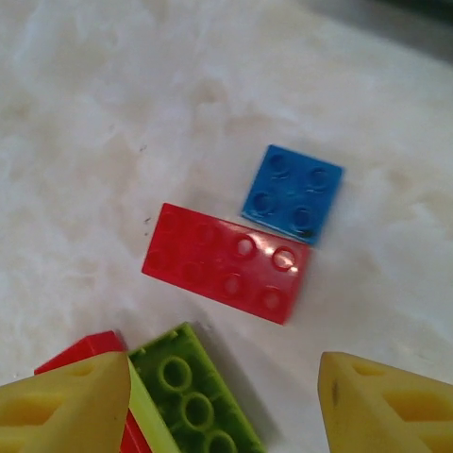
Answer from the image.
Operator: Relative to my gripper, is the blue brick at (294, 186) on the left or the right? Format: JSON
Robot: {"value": "right"}
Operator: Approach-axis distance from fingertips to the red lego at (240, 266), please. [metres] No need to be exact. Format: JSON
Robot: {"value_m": 0.06}
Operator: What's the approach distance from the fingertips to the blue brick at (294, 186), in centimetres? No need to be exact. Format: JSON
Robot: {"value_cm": 7}
